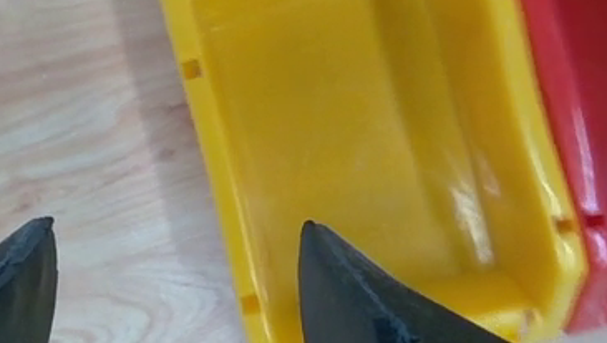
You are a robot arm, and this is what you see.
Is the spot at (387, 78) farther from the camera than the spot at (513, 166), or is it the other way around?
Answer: the spot at (387, 78)
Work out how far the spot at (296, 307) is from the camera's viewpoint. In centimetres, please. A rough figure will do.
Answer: 33 centimeters
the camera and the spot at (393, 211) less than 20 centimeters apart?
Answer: no
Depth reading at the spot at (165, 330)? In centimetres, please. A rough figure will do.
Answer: 34 centimeters
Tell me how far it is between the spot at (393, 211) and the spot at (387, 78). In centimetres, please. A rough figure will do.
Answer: 6 centimeters
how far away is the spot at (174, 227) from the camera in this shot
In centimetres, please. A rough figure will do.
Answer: 34 centimeters
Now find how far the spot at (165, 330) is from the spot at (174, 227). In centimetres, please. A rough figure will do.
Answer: 5 centimeters
